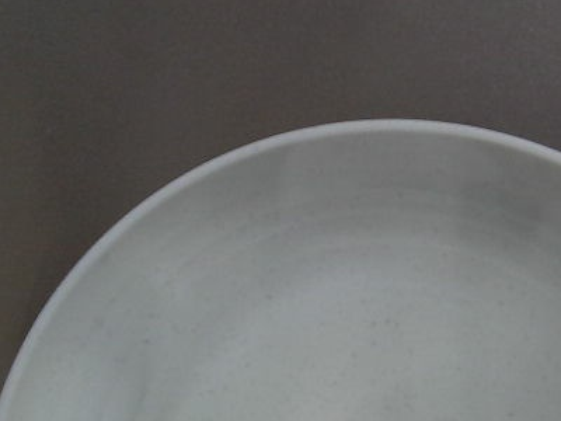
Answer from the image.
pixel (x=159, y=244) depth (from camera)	173 millimeters.
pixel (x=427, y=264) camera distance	173 millimeters.
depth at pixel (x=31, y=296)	197 millimeters.
